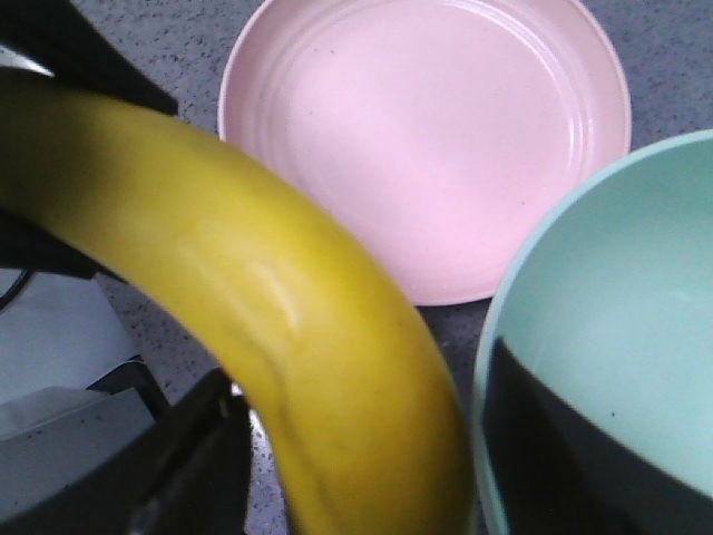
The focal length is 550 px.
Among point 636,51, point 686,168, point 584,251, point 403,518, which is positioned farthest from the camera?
point 636,51

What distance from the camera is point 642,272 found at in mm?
243

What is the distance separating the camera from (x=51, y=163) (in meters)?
0.117

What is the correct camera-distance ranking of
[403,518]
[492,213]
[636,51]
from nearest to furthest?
[403,518], [492,213], [636,51]

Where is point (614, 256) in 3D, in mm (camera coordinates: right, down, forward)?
(111, 1, 235)

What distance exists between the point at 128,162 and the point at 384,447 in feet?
0.249

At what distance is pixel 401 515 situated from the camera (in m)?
0.090

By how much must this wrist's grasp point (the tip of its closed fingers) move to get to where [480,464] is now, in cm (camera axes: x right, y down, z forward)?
(3.4, 2.8, 4.2)

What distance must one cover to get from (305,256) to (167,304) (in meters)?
0.031

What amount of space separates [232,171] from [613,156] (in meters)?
0.213

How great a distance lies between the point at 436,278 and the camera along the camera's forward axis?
0.852 ft

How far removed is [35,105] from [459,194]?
7.87 inches

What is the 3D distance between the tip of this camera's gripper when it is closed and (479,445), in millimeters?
59

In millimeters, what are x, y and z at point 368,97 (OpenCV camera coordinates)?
(8, -84, 295)

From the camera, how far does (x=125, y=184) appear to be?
0.368ft

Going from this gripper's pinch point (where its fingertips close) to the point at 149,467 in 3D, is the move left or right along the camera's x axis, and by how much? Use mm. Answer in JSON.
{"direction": "left", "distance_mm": 32}

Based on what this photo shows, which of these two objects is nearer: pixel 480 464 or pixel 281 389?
pixel 281 389

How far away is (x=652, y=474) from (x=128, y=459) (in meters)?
0.072

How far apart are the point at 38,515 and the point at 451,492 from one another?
0.063m

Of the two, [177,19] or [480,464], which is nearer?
[480,464]

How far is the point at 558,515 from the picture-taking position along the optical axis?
3.59 inches

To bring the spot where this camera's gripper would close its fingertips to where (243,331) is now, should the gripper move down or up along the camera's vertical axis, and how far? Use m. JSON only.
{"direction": "up", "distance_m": 0.018}

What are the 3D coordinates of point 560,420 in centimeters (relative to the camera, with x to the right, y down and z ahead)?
(3.3, 2.7, 8.9)

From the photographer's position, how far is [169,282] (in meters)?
0.109

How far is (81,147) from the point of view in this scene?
11.7 cm

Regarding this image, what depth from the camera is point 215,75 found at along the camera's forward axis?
11.91 inches
